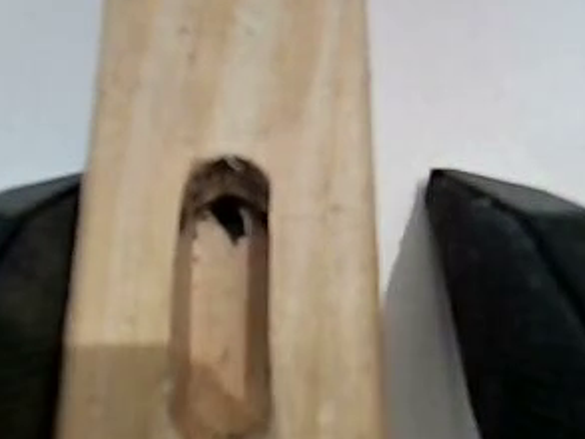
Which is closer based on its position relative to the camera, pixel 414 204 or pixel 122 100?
pixel 122 100

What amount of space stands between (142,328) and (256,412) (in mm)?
17

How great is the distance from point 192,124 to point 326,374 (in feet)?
0.113

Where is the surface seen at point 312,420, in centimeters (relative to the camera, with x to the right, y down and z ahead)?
(0.2, 2.2, 7.0)

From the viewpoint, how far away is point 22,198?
7.7 centimetres

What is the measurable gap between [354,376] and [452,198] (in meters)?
0.034

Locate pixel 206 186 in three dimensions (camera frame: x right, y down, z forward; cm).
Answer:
(-1.1, -0.4, 7.8)

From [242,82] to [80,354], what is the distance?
39 mm

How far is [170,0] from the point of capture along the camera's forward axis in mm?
80

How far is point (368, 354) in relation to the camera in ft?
0.235

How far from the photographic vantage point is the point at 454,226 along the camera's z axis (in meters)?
0.092

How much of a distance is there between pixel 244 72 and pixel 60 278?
3.6cm

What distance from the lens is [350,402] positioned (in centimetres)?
7.0

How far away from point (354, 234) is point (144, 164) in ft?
0.091

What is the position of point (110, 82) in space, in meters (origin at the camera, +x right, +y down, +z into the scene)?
(-0.024, -0.018, 0.077)

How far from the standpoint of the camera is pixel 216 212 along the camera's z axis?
8.0 cm

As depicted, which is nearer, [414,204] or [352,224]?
[352,224]

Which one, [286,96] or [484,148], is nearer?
[286,96]

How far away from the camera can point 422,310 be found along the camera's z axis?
0.098 m

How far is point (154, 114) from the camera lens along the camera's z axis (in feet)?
0.251

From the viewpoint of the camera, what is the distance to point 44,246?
0.243ft
